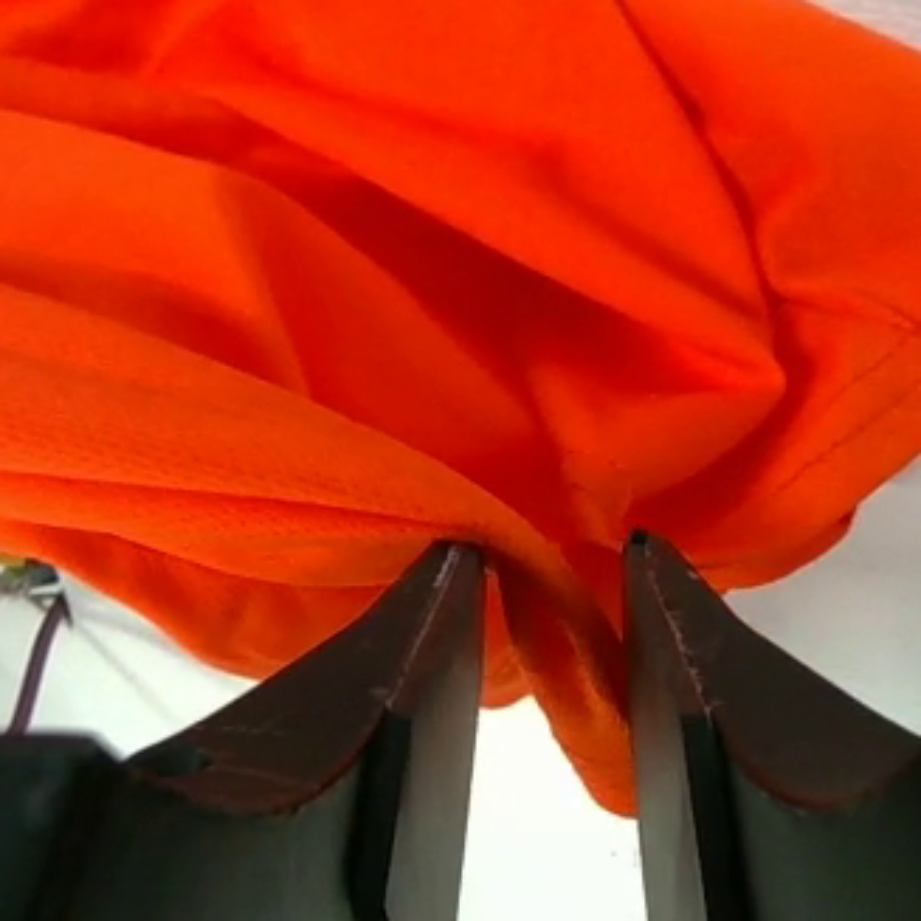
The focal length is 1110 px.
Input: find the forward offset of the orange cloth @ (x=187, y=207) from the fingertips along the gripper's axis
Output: Close to 7.7 cm.
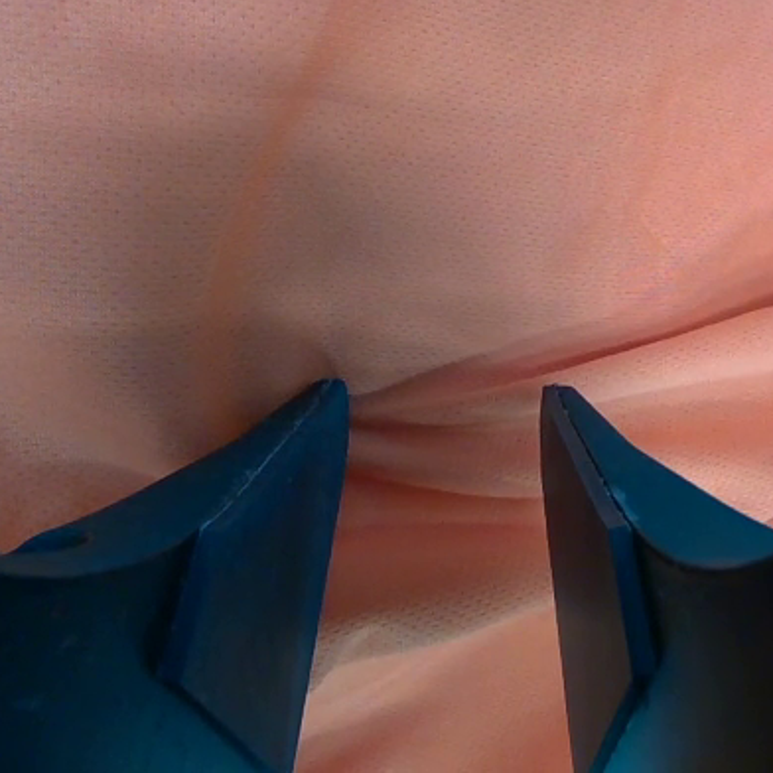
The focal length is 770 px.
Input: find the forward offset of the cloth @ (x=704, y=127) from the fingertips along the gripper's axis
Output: Close to 4.8 cm.
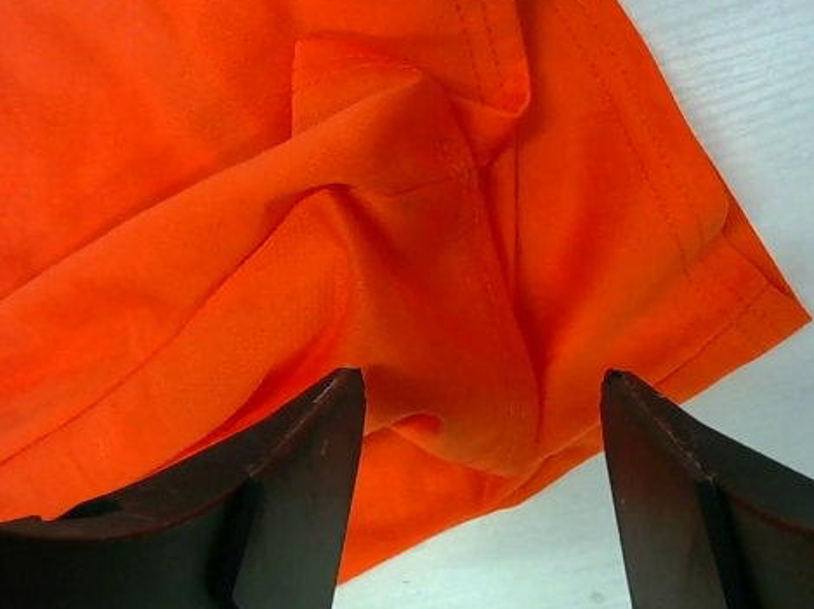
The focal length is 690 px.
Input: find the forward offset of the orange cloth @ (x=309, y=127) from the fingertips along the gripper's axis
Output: Close to 7.7 cm.
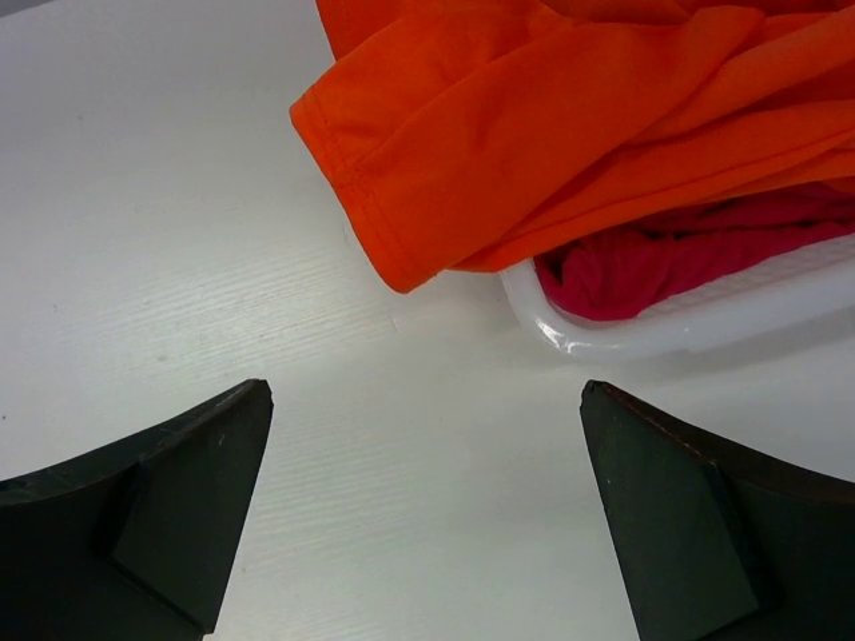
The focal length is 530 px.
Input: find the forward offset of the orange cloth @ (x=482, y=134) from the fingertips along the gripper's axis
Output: Close to 10.0 cm.
